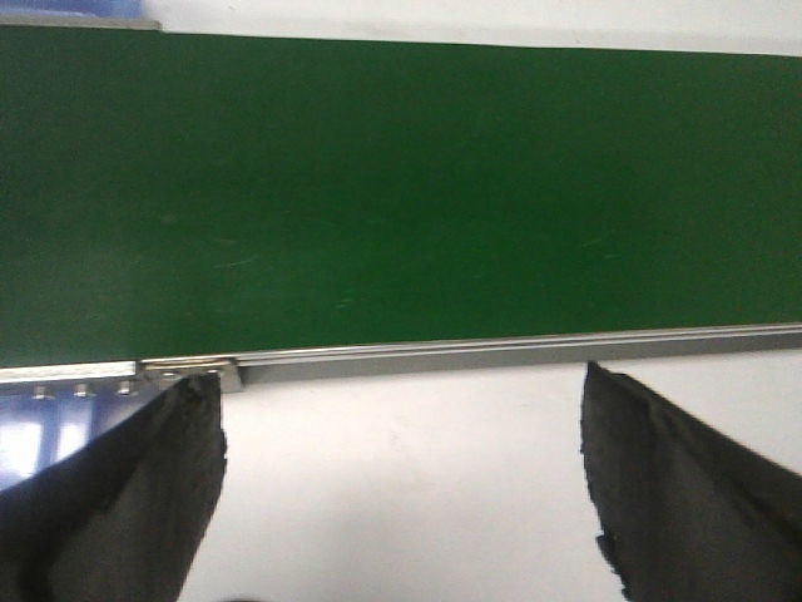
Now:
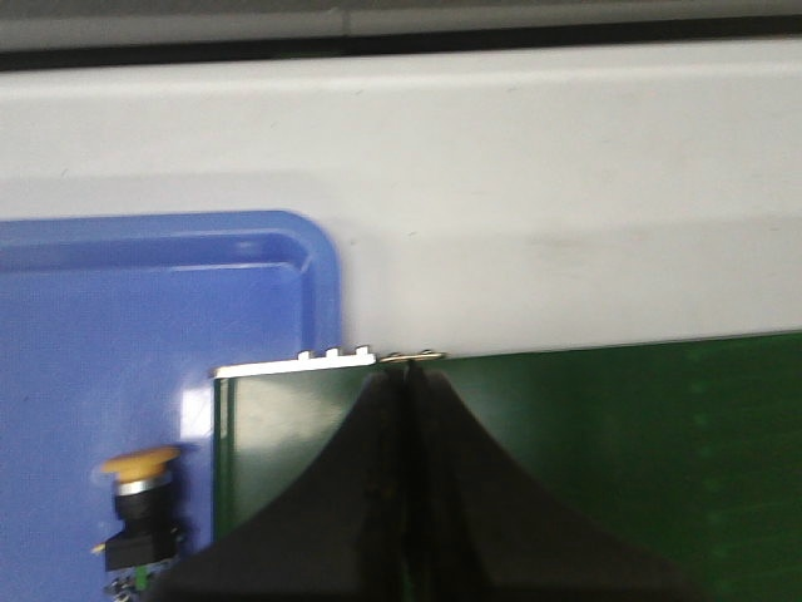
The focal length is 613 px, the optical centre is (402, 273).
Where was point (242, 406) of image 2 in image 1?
out of view
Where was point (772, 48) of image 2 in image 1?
out of view
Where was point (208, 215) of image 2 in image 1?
out of view
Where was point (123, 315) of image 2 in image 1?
out of view
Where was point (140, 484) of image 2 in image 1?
out of view
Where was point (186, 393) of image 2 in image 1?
out of view
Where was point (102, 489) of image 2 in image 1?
out of view
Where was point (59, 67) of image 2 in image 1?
out of view
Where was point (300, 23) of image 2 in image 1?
out of view
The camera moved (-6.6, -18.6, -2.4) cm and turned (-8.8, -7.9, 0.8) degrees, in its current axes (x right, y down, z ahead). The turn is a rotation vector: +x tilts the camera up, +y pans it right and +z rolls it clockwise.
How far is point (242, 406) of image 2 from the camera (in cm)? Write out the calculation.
Match in image 1: out of view, so can't triangulate
Estimated depth: about 28.5 cm
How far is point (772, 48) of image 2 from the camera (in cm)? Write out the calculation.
Match in image 1: out of view, so can't triangulate
Estimated depth: about 40.1 cm
